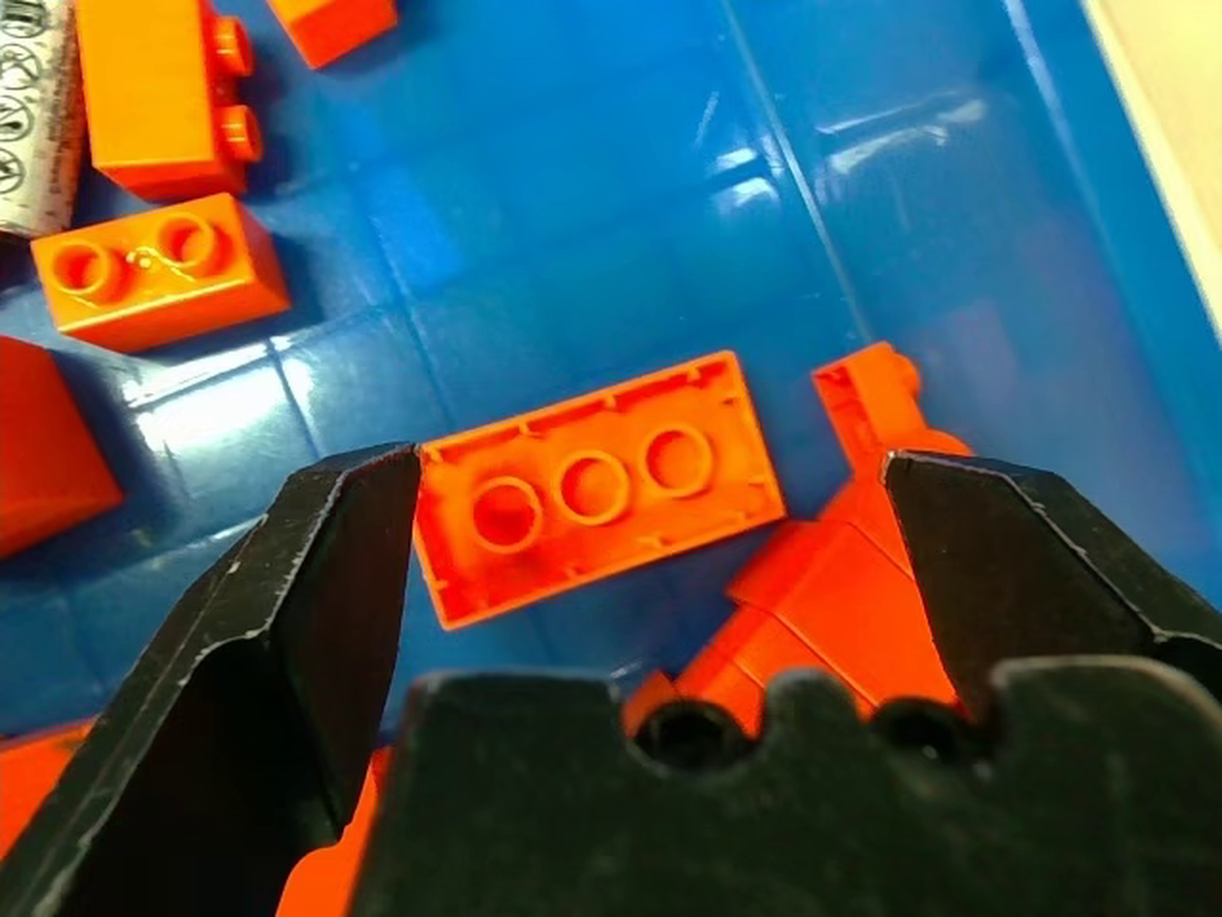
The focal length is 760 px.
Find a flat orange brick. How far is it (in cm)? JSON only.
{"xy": [602, 490], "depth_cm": 12.9}
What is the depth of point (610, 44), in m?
0.147
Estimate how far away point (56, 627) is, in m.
0.127
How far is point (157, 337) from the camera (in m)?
0.130
